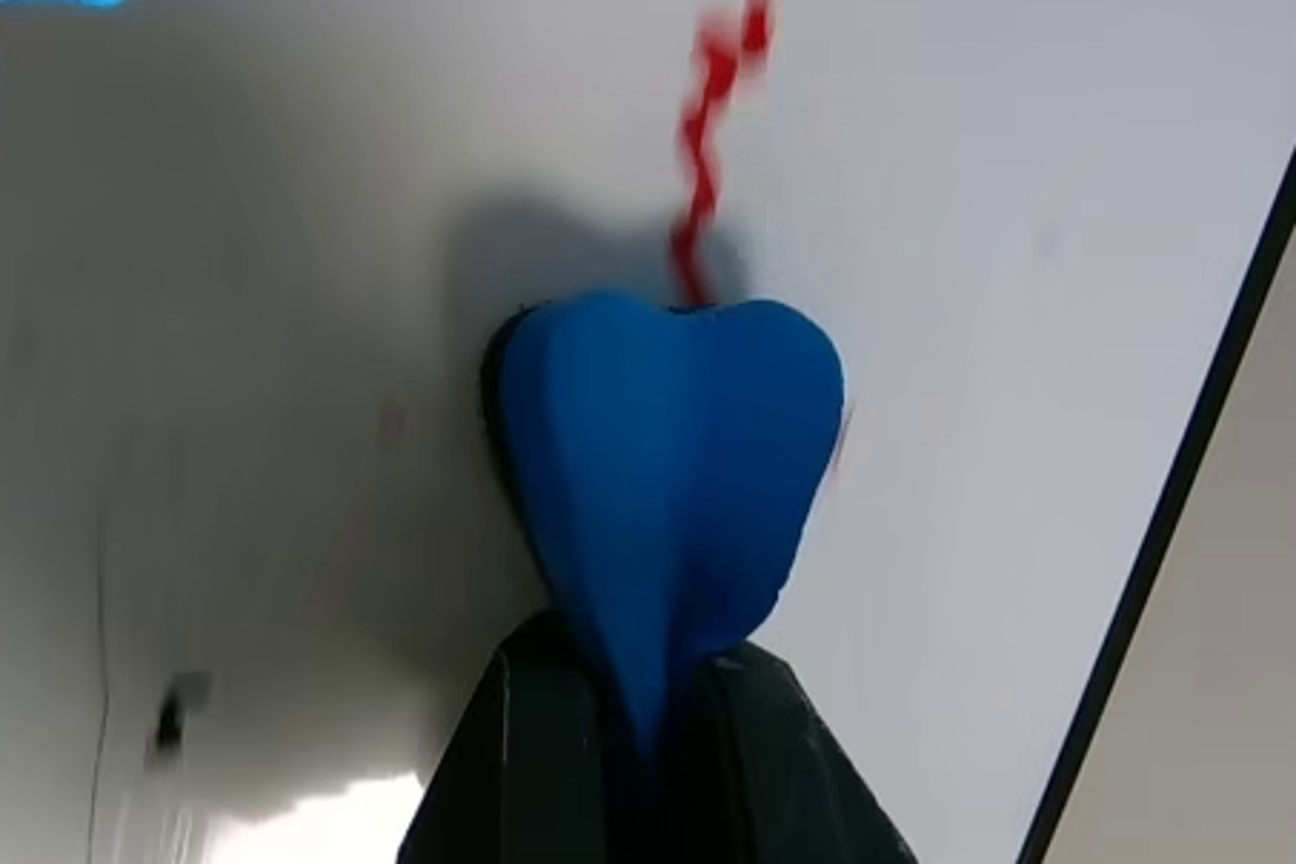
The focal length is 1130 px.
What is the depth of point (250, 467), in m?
0.11
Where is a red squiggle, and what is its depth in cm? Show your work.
Pixel: (702, 133)
Edge pixels: (678, 290), (741, 3)
Apparent span = √((741 - 678)² + (290 - 3)²) = 294 px
True span ≈ 3.0 cm
Distance from the camera = focal length · true span / apparent span = 1130 · 3.0 / 294 = 11.5 cm
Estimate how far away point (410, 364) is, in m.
0.12
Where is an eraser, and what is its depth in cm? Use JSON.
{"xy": [668, 482], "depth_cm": 10.9}
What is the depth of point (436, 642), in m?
0.13
